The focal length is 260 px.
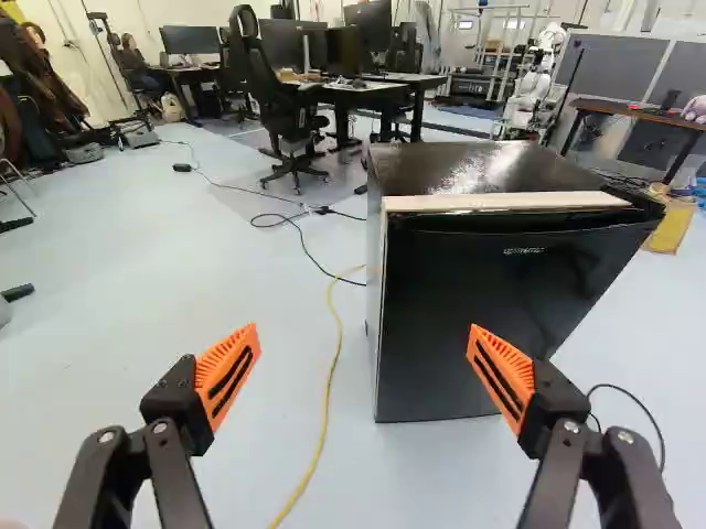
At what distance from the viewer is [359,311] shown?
1295 millimetres

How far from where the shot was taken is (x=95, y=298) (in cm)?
137.4

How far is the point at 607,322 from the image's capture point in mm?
1257

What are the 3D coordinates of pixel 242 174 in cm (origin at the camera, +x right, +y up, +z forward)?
(-125.1, 103.0, 269.8)

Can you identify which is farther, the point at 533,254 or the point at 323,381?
the point at 323,381

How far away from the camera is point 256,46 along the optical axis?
1663 mm

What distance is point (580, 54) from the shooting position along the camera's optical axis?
2.340 m

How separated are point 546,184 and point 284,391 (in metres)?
1.019

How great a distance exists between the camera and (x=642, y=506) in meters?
0.076

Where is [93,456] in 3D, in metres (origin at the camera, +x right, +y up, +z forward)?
(-0.098, -0.066, 0.091)

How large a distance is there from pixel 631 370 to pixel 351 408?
1.166 meters

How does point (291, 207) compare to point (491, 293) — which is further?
point (291, 207)

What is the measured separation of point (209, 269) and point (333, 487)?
1.309 metres

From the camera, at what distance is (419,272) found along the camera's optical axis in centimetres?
47.2

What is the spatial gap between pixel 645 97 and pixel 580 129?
1.808ft

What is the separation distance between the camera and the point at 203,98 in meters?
4.746

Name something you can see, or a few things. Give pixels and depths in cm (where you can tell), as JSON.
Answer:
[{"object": "small black fridge", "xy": [498, 309], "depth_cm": 54.2}, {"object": "yellow cable", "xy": [325, 399]}]

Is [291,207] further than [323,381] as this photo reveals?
Yes
